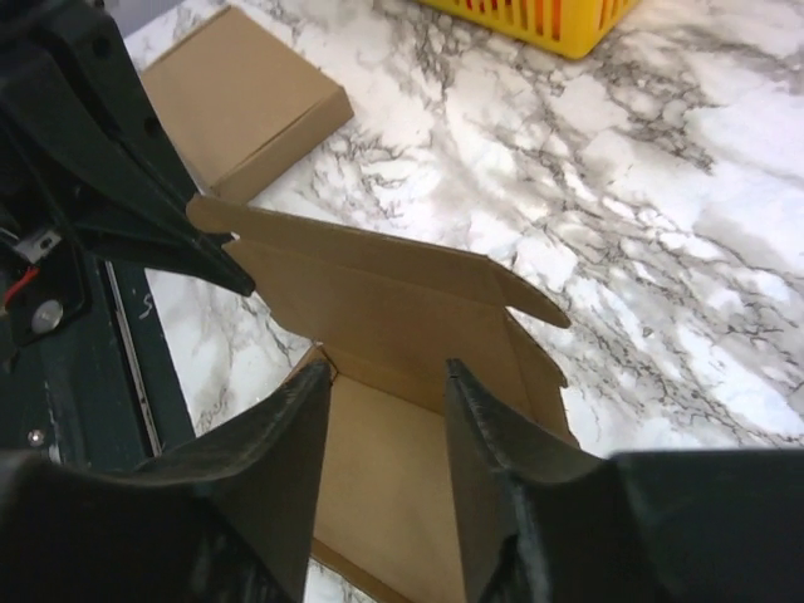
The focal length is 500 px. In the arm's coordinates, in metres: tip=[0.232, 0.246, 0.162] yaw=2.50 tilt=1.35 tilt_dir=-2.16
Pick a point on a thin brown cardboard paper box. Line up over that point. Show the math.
Thin brown cardboard paper box: at (392, 307)
Where the gripper would land: (461, 456)
Gap right in the image ≈ -0.004 m
Gap up in the image ≈ 0.032 m
Image right, in the arm's axes = (cos(yaw), sin(yaw)) = (cos(2.50), sin(2.50)) = (-0.801, 0.598)
Image up, in the arm's axes = (-sin(yaw), cos(yaw)) = (-0.598, -0.801)
Move = gap right · image right + gap up · image up = -0.004 · (-0.801, 0.598) + 0.032 · (-0.598, -0.801) = (-0.016, -0.028) m
New position = tip + move = (0.232, 0.246) + (-0.016, -0.028) = (0.216, 0.218) m
Length of the move = √((-0.016)² + (-0.028)²) = 0.032 m
Lined up already (within 0.02 m)? 0.032 ≥ 0.02, so no
